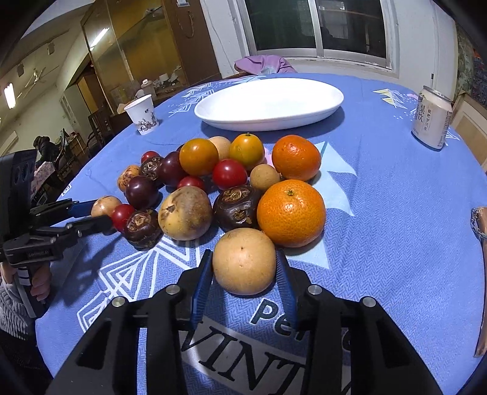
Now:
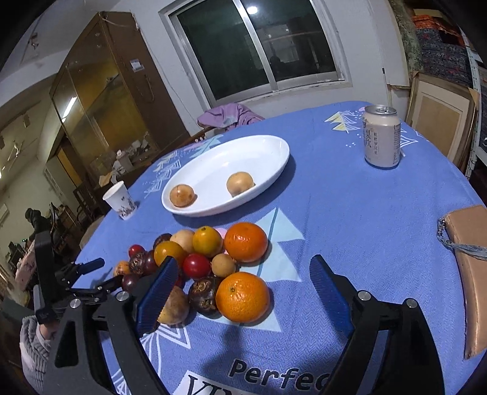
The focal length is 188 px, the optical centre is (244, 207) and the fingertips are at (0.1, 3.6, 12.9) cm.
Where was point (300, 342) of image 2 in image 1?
[350, 287]
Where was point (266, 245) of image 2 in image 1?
[320, 166]
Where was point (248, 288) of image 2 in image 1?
[310, 197]
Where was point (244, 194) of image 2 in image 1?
[293, 116]
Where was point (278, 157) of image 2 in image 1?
[331, 98]
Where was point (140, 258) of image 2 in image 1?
[156, 162]
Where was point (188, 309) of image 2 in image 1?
[210, 222]
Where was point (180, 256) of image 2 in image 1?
[212, 158]
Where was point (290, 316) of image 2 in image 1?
[340, 251]
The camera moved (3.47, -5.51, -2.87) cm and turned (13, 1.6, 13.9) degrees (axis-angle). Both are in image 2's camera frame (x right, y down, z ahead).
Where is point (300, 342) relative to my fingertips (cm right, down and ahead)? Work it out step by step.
In image 1: (350, 287)
Lens distortion: too large to triangulate
Depth by eye ≈ 11.9 cm
Right of the camera ≈ 4.5 cm
Down from the camera ≈ 11.1 cm
From the fingertips = (right, down, depth) - fingertips = (4.5, 11.1, 11.9) - (0.1, 3.6, 12.9) = (4.4, 7.5, -1.0) cm
Between the fingers? no
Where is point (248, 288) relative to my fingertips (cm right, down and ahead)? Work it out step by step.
In image 1: (310, 197)
Lens distortion: too large to triangulate
Depth by eye ≈ 14.1 cm
Right of the camera ≈ 0.2 cm
Down from the camera ≈ 6.5 cm
From the fingertips = (right, down, depth) - fingertips = (0.2, 6.5, 14.1) - (0.1, 3.6, 12.9) = (0.1, 2.9, 1.2) cm
Between the fingers? no
